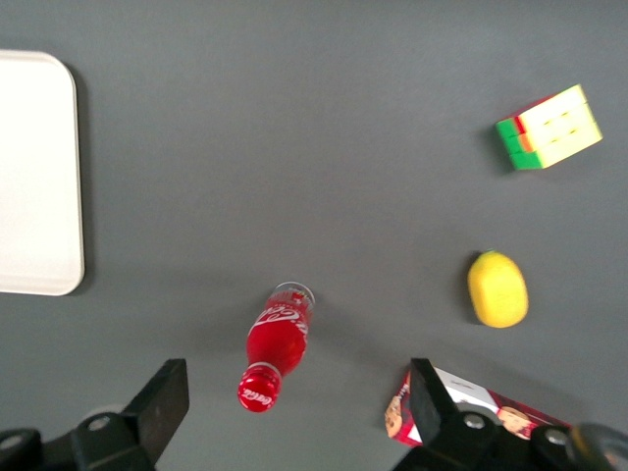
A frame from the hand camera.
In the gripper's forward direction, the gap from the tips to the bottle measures 15 cm.
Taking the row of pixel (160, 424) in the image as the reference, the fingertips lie above it.
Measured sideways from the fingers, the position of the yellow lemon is 19 cm to the right.
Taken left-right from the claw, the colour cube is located 22 cm to the right.
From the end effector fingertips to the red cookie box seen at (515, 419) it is 37 cm.
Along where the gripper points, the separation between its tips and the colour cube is 21 cm.
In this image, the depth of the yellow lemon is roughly 38 cm.
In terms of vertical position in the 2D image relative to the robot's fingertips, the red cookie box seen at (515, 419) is further down.
